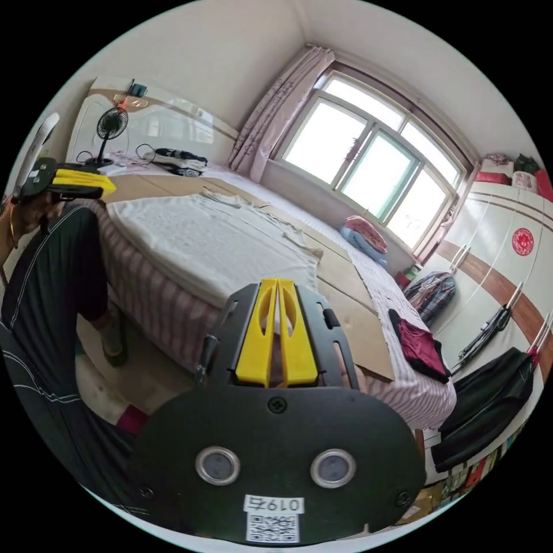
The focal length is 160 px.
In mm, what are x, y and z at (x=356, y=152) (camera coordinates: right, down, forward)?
(1524, -2514, 2266)

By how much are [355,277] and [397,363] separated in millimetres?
556

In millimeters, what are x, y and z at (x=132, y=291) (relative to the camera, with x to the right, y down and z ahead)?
(-451, 23, 383)

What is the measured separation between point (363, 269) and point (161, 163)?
2038 mm

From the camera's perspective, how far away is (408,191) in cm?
224.4

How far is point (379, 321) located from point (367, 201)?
304.0 centimetres

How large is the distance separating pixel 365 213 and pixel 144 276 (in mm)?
3299

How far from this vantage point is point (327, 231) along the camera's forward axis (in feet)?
6.609

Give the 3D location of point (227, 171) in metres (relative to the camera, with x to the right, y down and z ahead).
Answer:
(-0.790, -1.785, 2.138)

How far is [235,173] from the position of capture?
2378 millimetres

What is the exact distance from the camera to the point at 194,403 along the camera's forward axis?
0.141 ft

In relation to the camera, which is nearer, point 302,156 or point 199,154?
point 199,154

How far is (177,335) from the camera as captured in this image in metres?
0.411

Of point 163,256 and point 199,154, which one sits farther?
point 199,154

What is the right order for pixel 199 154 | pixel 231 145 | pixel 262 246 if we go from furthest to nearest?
1. pixel 231 145
2. pixel 199 154
3. pixel 262 246

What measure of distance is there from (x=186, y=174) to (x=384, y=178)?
11.093ft

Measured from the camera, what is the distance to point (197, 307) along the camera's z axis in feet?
1.144

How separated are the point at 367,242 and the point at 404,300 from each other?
1168 millimetres

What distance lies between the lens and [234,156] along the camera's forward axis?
7.554ft

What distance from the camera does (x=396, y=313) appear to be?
2.493 ft

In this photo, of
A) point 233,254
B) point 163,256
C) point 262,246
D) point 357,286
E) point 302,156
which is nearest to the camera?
point 163,256

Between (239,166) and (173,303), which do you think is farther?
(239,166)

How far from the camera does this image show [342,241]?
76.65 inches
